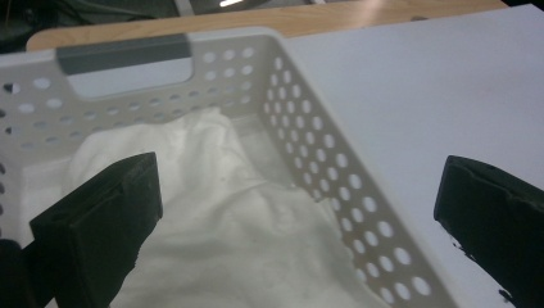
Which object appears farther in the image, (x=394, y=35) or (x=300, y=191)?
(x=394, y=35)

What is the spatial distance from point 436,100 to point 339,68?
0.390 ft

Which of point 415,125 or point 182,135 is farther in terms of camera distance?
point 415,125

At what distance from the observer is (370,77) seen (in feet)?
1.072

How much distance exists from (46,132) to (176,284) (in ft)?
0.451

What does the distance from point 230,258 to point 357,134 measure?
0.572 ft

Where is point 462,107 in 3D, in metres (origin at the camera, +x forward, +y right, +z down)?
(0.322, 0.222, -0.055)

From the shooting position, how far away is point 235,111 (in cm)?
25.0

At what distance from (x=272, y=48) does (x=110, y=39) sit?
230mm

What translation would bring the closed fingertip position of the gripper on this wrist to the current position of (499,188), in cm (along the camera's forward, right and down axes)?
(-4.6, 4.6, 0.1)

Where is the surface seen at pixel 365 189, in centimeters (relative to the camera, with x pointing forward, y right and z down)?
(15.3, 5.1, 1.9)

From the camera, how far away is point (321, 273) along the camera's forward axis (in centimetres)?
16.7

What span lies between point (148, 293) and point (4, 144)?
0.138 metres

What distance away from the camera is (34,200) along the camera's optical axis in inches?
7.57

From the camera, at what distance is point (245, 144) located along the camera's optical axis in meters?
0.245

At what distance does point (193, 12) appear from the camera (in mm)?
1344

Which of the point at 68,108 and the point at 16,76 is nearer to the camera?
the point at 16,76

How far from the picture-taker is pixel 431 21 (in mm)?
428

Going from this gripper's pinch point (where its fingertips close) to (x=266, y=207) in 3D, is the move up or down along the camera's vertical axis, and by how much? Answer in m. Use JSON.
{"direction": "down", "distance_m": 0.025}

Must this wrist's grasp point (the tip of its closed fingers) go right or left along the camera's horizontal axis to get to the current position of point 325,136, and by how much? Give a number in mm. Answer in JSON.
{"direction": "right", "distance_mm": 24}

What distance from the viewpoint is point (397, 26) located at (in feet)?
1.323

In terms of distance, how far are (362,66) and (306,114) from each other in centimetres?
18.8

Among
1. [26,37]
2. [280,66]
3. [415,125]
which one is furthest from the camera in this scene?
[26,37]

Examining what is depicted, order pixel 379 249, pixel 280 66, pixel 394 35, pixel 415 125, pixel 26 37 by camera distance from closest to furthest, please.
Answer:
pixel 379 249, pixel 280 66, pixel 415 125, pixel 394 35, pixel 26 37

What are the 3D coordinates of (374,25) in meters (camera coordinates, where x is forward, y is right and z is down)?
(0.432, 0.159, -0.202)

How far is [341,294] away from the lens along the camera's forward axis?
165 mm

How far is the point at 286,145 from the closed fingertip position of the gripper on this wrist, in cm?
11.4
